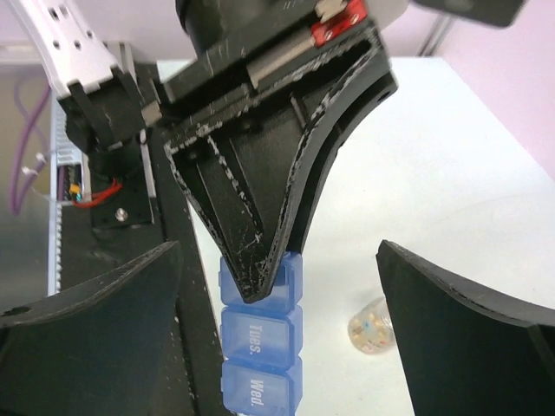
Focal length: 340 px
- How far must the jaws travel forward to reach the level of the bottle located at (370, 327)?
- about 5.0 cm
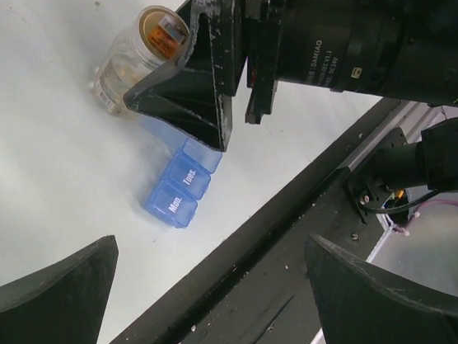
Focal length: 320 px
- How far must the jaws travel forward to reach the level of the bottle located at (158, 33)?
- about 14.0 cm
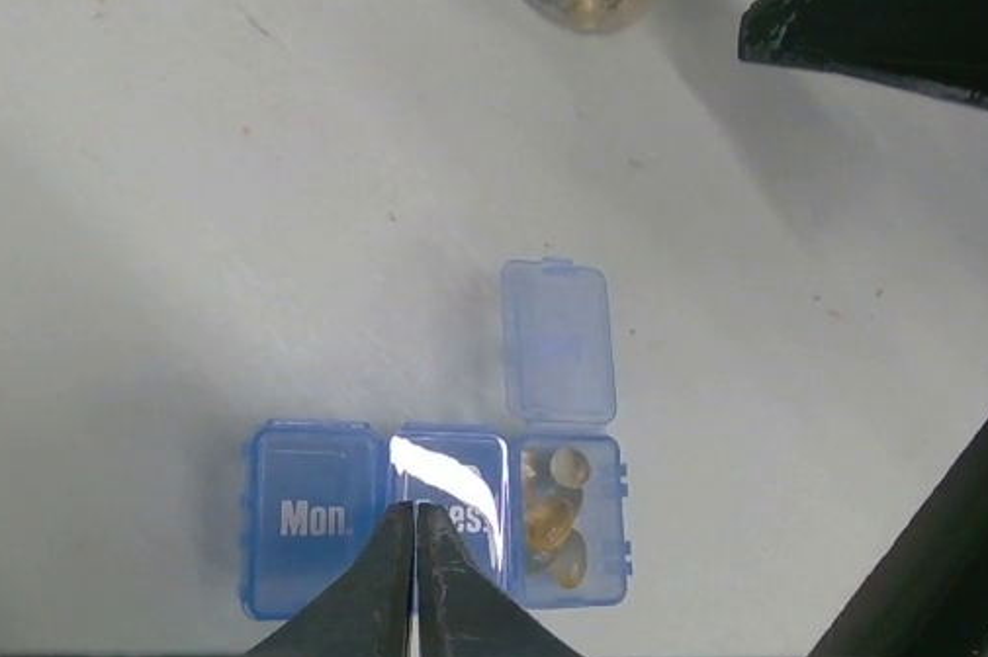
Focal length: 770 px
- How far must the jaws travel forward to reach the level of the blue pill box located at (323, 480)?
- about 0.6 cm
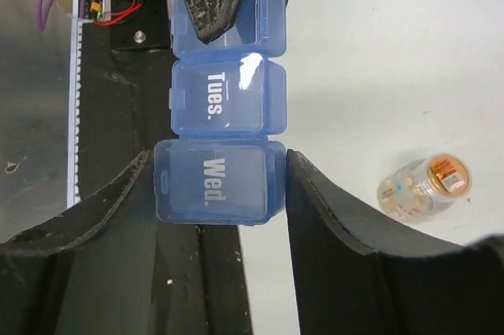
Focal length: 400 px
- How far must the jaws travel forward to reach the level of the bottle located at (426, 186)?
- about 8.4 cm
